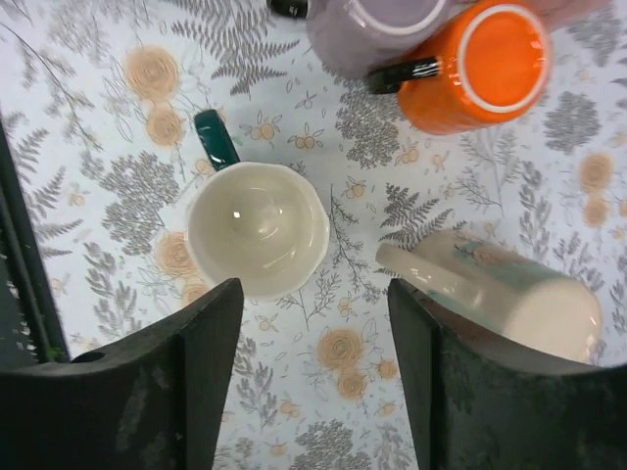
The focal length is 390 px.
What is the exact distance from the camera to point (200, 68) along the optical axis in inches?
11.98

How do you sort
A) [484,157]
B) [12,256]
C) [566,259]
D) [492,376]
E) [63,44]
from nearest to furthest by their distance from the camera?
[492,376]
[63,44]
[12,256]
[484,157]
[566,259]

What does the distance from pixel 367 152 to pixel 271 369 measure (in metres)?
0.221

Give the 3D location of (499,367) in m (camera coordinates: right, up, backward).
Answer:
(0.030, -0.021, -0.063)

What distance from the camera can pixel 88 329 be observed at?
12.82 inches

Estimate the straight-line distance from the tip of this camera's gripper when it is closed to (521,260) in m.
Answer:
0.192

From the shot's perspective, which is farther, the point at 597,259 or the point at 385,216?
the point at 597,259

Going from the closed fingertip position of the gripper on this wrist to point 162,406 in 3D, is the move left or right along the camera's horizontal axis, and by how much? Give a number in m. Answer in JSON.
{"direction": "left", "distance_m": 0.029}

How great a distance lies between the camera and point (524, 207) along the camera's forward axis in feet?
1.248

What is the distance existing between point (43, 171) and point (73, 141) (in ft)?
0.111

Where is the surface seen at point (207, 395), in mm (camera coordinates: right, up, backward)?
(-30, -43, -105)

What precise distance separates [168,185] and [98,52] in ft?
0.365

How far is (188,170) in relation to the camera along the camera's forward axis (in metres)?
0.317

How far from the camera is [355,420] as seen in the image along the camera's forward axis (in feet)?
1.280

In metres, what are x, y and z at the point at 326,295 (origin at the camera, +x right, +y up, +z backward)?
(0.009, -0.052, -0.359)

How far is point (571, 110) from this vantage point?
1.215 feet

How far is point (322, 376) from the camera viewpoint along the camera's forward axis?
0.374m

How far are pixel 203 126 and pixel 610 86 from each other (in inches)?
15.55

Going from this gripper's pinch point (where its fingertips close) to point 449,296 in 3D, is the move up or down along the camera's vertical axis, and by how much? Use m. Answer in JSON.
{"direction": "down", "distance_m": 0.022}

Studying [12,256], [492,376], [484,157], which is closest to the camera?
[492,376]

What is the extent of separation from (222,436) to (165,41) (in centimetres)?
35.2

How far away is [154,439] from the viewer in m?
0.073

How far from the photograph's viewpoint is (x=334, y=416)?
0.385m

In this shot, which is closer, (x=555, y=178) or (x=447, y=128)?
(x=447, y=128)

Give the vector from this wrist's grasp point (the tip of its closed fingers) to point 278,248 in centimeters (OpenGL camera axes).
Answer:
(-3.2, 1.1, -18.5)

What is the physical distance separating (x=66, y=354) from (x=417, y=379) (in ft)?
1.092
